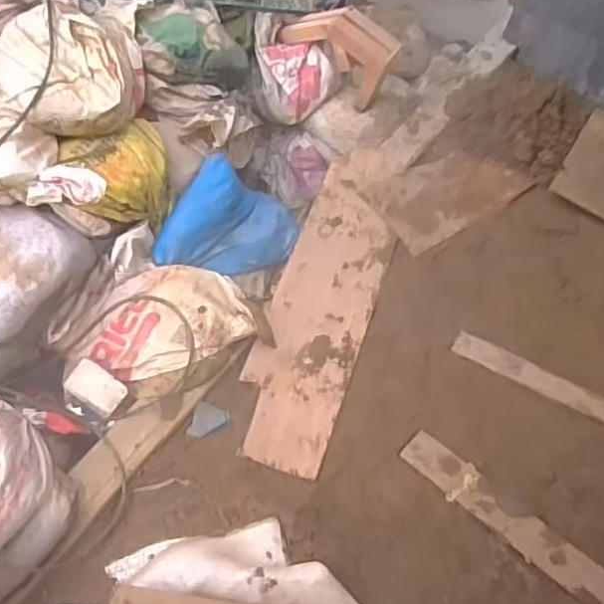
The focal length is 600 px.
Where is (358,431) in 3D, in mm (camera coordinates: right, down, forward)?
(154, 366, 1629)

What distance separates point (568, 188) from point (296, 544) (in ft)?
5.161

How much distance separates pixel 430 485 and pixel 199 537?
61.9cm

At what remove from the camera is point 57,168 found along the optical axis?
1609 mm

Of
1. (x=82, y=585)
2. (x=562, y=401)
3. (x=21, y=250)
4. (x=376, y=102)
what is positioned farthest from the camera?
(x=376, y=102)

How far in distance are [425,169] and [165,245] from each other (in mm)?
1006

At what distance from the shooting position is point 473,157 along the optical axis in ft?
7.530

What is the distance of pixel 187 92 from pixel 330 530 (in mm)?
1359

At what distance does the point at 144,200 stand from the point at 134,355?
46.1 cm

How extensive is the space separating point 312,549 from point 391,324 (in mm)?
722

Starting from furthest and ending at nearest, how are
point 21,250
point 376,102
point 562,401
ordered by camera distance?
point 376,102 > point 562,401 > point 21,250

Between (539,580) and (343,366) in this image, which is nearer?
(539,580)

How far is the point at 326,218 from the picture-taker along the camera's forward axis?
6.739ft

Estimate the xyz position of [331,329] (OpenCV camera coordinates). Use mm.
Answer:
(87, 96, 1825)

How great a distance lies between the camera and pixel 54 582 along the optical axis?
4.316 feet

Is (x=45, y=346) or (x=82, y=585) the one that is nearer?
(x=82, y=585)

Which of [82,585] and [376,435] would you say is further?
[376,435]

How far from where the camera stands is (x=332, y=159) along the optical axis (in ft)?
7.386

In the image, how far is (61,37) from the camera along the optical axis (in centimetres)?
173.8

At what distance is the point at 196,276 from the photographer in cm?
179.5

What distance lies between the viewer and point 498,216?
212.2 centimetres

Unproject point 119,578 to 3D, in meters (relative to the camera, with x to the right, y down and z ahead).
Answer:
(-0.441, 0.671, 1.346)

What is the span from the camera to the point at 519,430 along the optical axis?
1.655 m
